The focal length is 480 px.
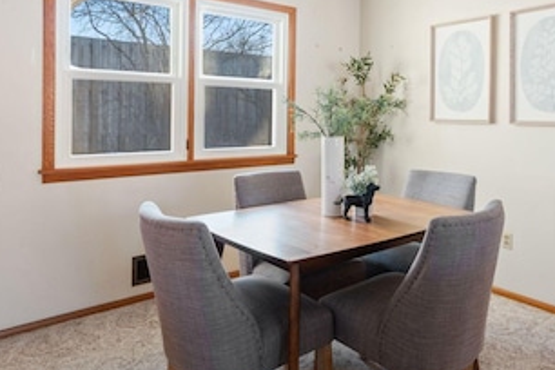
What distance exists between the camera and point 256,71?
3.62m

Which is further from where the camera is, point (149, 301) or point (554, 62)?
point (149, 301)

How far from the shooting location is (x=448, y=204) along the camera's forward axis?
8.66 feet

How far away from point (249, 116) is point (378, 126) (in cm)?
109

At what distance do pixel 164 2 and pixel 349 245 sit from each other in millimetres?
2168

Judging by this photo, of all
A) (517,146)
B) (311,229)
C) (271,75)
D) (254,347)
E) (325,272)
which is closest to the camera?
(254,347)

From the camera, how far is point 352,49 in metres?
4.05

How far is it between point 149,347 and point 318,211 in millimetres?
1126

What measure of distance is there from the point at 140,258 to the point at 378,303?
5.94 ft

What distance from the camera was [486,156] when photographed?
3.23m

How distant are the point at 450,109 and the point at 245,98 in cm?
154

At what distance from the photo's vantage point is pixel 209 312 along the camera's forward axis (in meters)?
1.56

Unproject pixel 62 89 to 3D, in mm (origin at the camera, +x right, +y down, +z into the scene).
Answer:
(-1246, -576, 2811)

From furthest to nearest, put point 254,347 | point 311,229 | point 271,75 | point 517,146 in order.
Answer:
point 271,75
point 517,146
point 311,229
point 254,347

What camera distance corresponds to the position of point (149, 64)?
312 cm

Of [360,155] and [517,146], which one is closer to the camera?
[517,146]

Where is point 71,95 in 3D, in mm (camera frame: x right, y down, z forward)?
(-1211, -553, 2856)

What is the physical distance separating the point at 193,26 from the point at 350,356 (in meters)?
2.25

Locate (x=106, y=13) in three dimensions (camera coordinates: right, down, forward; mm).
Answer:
(-1062, -1084, 2911)

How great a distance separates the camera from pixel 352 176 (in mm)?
2257

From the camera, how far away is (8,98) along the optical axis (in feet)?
8.59

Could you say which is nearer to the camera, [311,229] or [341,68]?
[311,229]

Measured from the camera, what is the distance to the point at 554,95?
2.78 m
